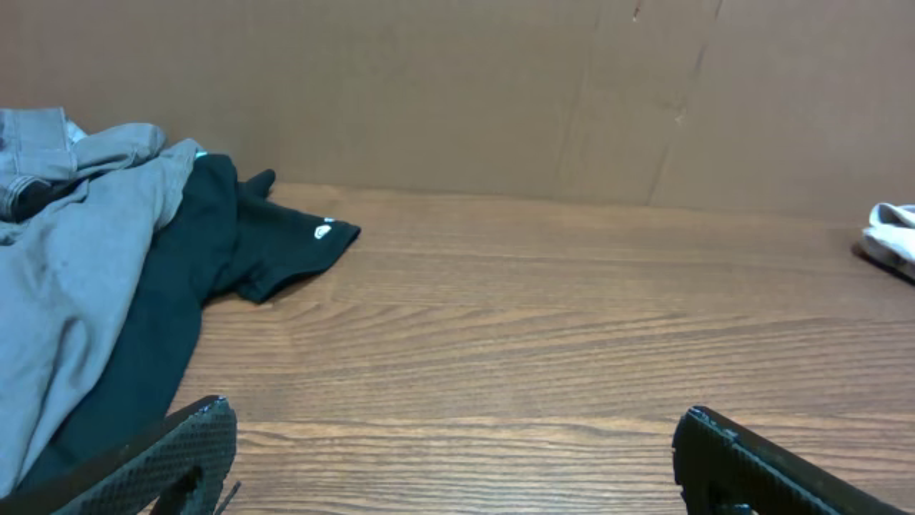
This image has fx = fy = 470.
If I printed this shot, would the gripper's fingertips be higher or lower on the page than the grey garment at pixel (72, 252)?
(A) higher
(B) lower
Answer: B
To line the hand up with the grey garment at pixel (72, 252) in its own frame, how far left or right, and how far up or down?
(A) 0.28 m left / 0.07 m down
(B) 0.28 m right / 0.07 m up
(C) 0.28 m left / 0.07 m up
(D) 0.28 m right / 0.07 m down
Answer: A
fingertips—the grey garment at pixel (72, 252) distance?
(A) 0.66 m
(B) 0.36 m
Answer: B
